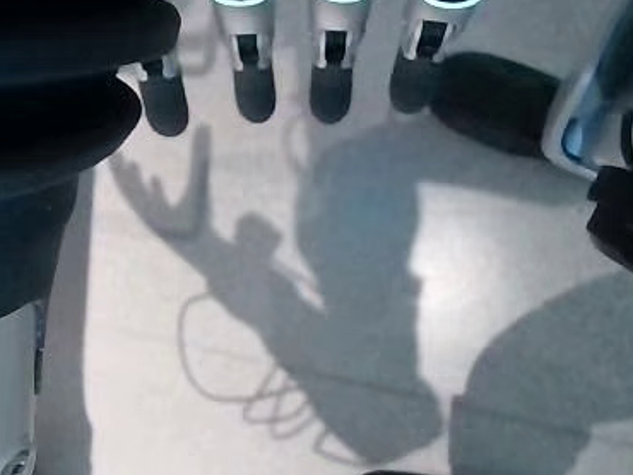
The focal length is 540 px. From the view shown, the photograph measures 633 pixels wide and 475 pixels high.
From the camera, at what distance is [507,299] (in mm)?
532

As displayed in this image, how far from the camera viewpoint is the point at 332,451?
0.573m

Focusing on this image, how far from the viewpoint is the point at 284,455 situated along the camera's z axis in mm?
578

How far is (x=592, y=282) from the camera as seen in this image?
0.520 metres

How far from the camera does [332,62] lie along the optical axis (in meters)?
0.173

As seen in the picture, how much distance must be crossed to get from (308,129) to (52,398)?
16.27 inches

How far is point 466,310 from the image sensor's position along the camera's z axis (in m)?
0.538

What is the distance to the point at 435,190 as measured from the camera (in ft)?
1.713

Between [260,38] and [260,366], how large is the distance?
0.442m

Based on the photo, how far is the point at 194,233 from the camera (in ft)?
1.763

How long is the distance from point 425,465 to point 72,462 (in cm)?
39.2

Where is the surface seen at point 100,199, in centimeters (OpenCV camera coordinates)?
(-22.2, -3.9, 53.8)

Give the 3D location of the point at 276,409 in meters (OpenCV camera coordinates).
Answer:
(-0.043, 0.182, 0.570)

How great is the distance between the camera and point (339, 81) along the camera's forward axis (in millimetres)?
182

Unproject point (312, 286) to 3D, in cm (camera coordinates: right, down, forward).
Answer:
(-0.5, 5.0, 54.5)

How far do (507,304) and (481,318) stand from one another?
0.088 ft

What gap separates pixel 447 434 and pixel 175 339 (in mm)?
295

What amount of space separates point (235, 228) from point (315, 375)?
0.572ft
